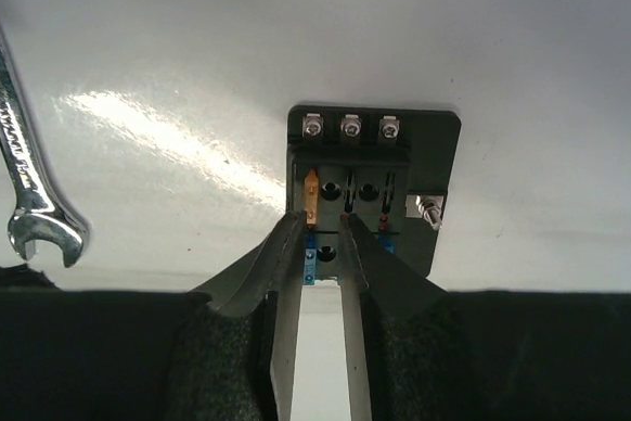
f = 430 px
Q1. How far is the wrench from me, looking through this camera?
1. 18.2 centimeters
2. 10.7 centimeters
A1. 1.

Q2. does the gripper need to shift left to line up with the wrench
1. No
2. Yes
A2. 2.

